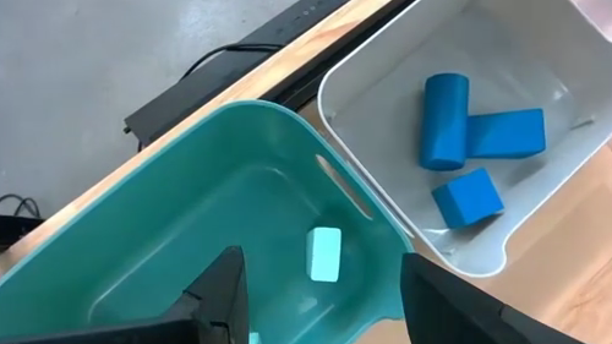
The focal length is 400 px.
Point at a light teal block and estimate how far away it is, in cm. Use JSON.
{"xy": [323, 239], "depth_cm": 21.8}
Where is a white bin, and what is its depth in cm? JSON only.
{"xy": [497, 31], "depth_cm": 30.3}
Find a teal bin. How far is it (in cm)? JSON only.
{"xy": [247, 183], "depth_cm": 27.7}
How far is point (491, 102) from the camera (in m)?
0.300
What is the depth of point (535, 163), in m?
0.292
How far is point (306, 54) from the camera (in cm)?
29.2
